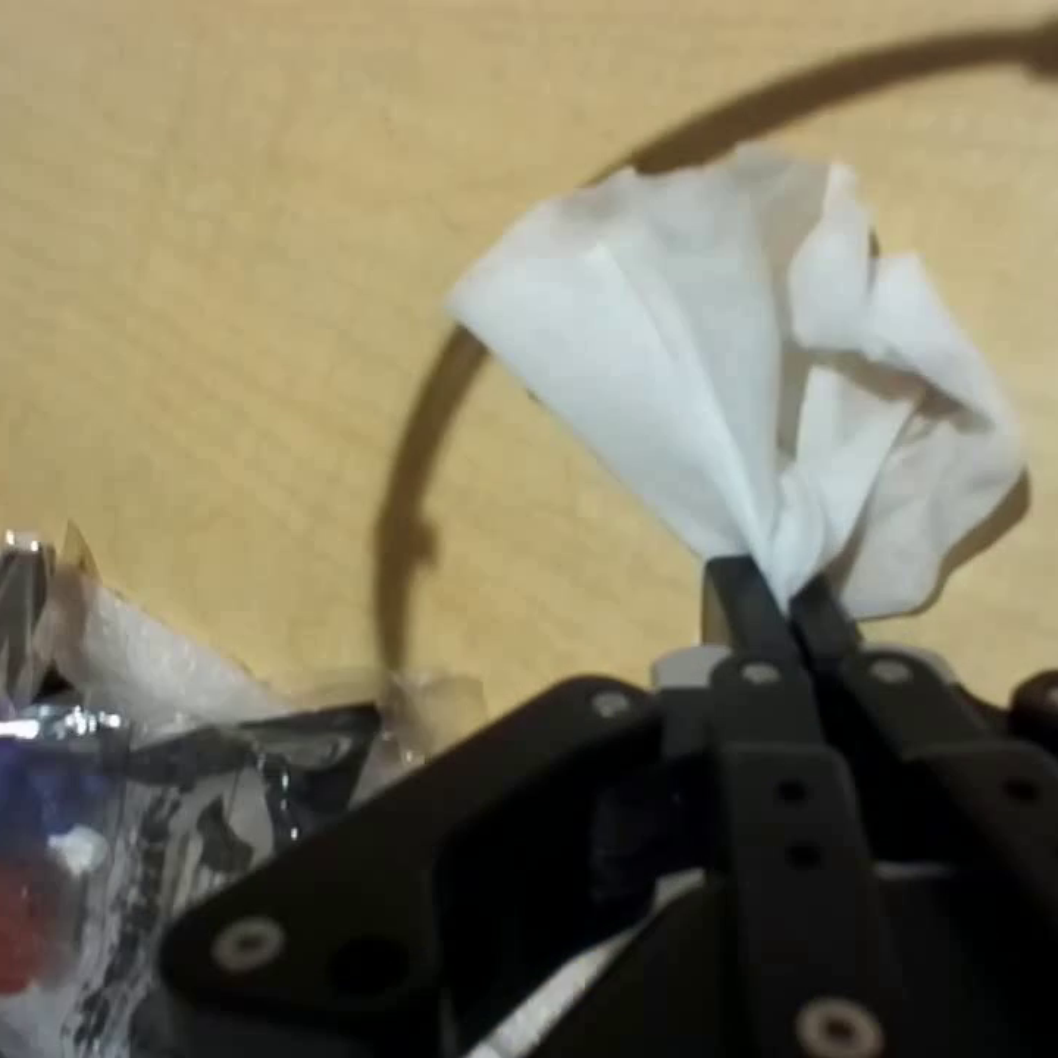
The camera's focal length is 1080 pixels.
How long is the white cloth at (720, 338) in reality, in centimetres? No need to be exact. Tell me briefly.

Roughly 8 cm.

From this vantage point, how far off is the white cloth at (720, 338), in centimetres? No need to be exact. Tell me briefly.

Around 15 cm.

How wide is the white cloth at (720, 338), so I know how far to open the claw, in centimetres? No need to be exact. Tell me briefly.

Just about 5 cm.

